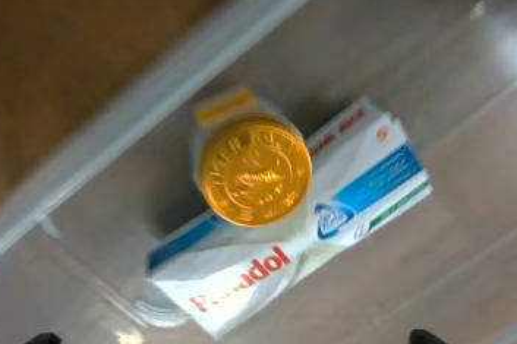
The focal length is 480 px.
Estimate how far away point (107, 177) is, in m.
0.221
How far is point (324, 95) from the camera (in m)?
0.215
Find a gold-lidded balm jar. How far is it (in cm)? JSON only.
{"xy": [254, 170], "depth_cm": 16.5}
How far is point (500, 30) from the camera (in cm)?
21.0
